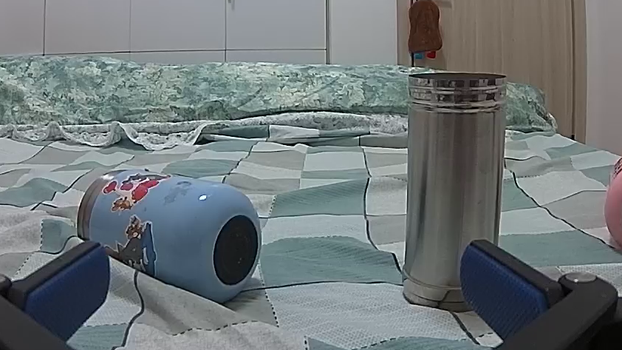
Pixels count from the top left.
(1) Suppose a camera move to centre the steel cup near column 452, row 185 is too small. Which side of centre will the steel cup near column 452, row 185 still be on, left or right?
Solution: right
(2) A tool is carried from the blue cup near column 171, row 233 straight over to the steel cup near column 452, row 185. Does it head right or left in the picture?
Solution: right
